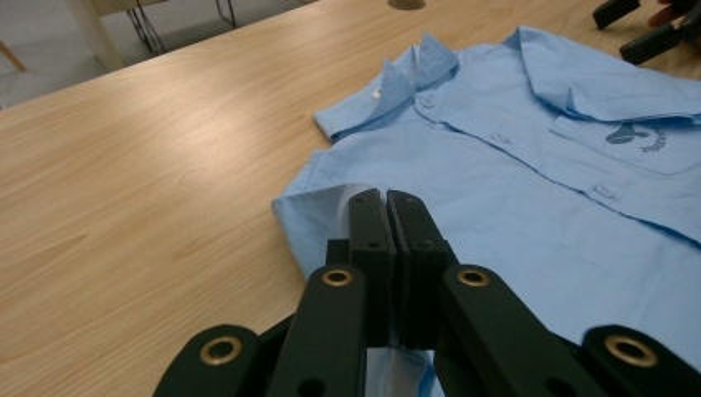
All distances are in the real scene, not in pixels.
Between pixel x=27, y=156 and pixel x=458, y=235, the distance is 12.2 in.
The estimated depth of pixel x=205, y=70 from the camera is 13.5 in.
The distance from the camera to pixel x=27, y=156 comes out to 10.3 in.
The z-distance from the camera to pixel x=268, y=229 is 8.6 in.
